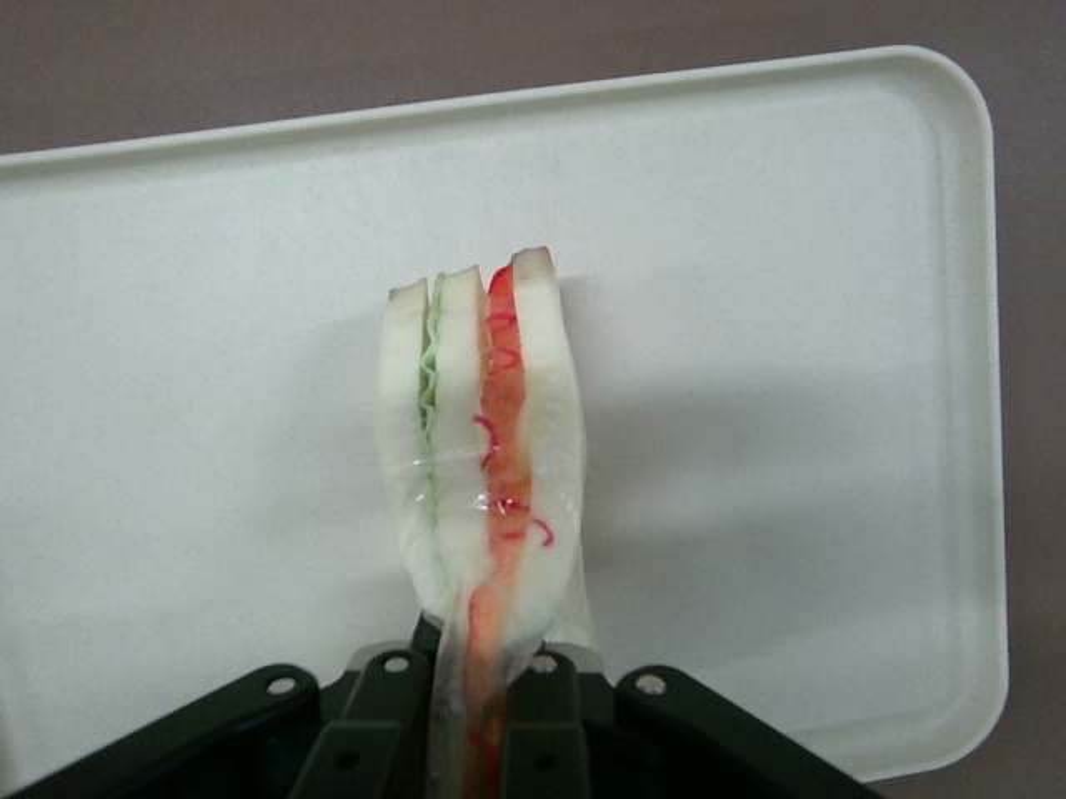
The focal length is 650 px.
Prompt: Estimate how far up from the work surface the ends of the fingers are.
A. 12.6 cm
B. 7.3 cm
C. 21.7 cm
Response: B

